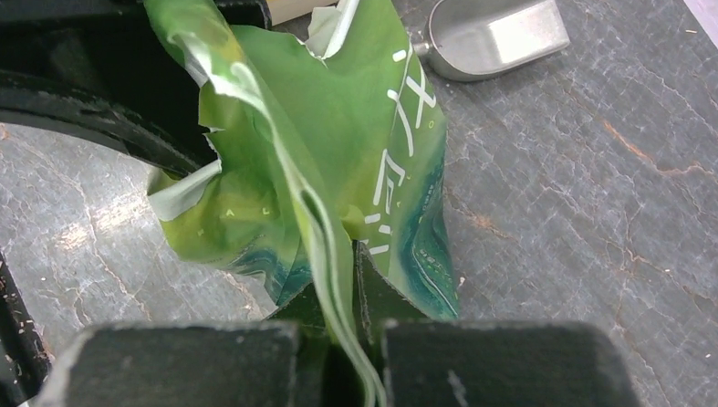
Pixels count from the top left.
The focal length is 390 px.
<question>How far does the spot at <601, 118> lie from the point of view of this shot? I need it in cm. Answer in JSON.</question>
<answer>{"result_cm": 39.5}</answer>
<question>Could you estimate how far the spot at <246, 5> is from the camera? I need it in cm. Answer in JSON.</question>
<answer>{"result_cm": 12.5}</answer>
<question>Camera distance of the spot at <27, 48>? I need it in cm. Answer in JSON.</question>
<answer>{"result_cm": 8.8}</answer>
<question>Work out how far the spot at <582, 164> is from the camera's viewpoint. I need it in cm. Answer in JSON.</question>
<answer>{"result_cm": 38.4}</answer>
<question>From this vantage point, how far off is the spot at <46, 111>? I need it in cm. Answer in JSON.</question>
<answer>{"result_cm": 9.9}</answer>
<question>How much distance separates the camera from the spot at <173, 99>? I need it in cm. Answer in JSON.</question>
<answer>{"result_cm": 11.8}</answer>
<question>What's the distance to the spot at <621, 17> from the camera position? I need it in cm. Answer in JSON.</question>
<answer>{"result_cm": 41.9}</answer>
